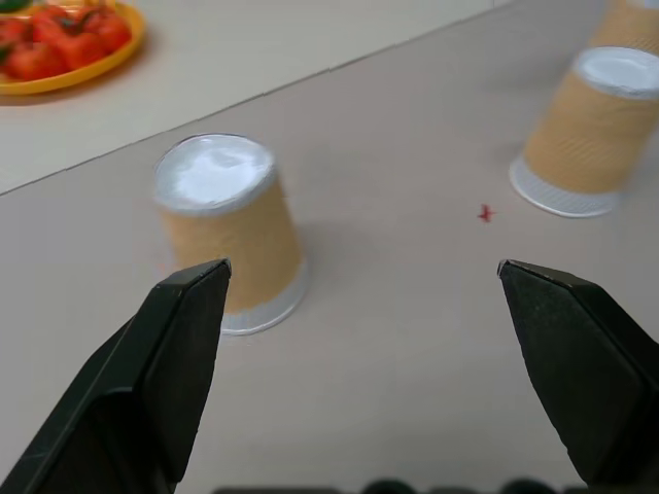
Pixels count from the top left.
Depth check: is the spot at pixel (621, 152) in front of the spot at pixel (631, 385) from the camera's point of view? (yes/no) no
what is distance between the spot at pixel (372, 319) and the spot at pixel (303, 85)
Report lengths in cm. 24.9
Quick one: depth of the spot at pixel (303, 85) (cm)? 37.6
is the spot at pixel (252, 308) closer than 10 centimeters to the camera
(yes/no) no
How far back from the lens is the spot at pixel (164, 283) (cm)? 7.8
